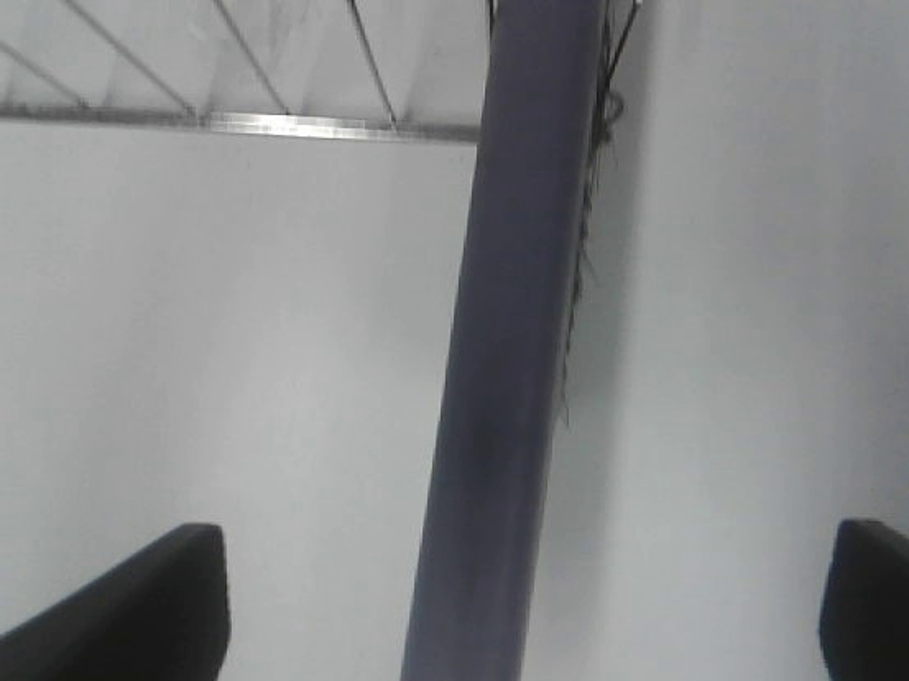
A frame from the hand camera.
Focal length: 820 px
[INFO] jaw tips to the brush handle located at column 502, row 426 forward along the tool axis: 8.4 cm
